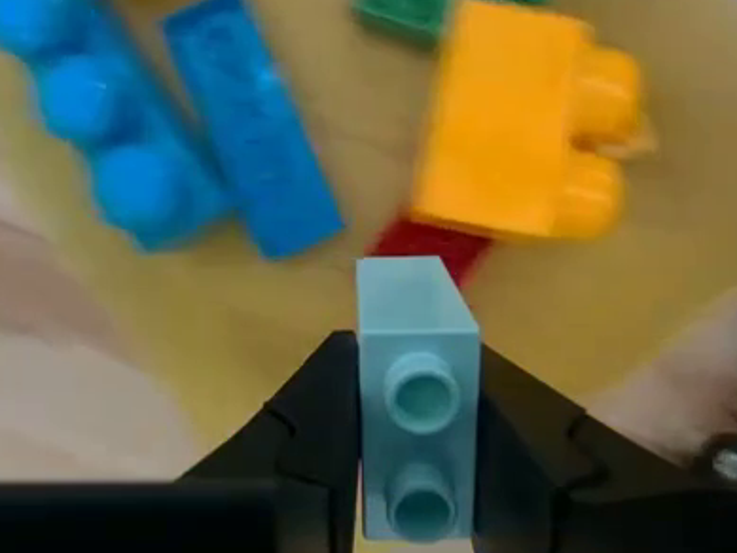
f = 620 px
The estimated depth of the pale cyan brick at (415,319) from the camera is 8.6 centimeters.
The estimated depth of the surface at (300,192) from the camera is 22.0 centimeters.
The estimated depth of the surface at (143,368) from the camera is 24.3 centimeters.
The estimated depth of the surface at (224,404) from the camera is 24.2 centimeters.
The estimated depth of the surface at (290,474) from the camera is 6.0 centimeters.
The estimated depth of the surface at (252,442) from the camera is 6.7 centimeters.
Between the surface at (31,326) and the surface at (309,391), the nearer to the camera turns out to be the surface at (309,391).
